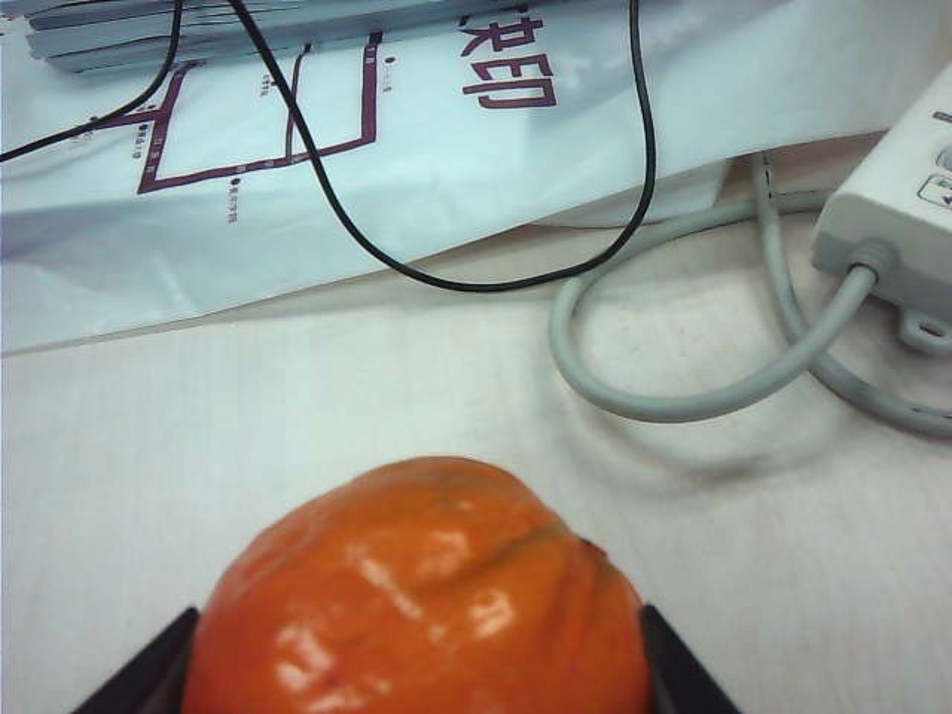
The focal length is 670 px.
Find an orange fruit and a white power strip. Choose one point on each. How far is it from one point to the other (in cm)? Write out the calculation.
Orange fruit: pixel (427, 588), depth: about 8.2 cm
White power strip: pixel (894, 201), depth: about 17.7 cm
Offset in the image plane: about 13.3 cm
Depth offset = 17.7 - 8.2 = 9.5 cm
Total distance = sqrt(offset in the image plane^2 + depth offset^2) = sqrt(13.3^2 + 9.5^2) = 16.3 cm
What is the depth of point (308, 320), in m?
0.242
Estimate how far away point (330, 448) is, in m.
0.207
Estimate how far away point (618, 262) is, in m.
0.235
